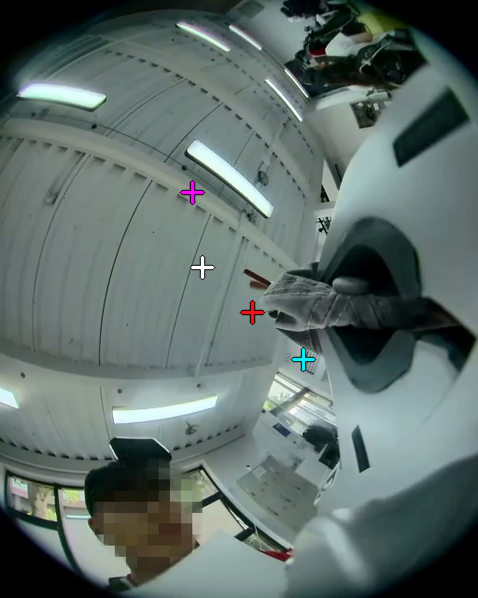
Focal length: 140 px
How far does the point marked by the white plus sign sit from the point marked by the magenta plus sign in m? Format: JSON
{"value_m": 0.87}

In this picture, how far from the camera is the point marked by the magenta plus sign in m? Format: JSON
{"value_m": 1.28}

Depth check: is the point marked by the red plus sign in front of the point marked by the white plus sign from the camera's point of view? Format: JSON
{"value": false}

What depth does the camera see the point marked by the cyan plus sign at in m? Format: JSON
{"value_m": 5.01}

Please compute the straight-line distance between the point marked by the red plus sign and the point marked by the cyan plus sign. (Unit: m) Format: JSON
{"value_m": 4.09}

